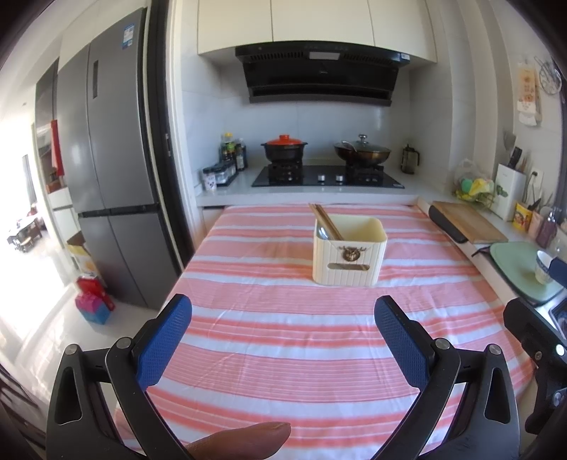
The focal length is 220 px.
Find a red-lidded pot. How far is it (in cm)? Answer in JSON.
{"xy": [284, 149], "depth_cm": 104.3}
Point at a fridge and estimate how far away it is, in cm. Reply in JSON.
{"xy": [113, 184], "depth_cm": 86.9}
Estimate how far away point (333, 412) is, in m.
0.24
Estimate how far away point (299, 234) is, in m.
0.71
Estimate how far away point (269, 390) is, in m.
0.28
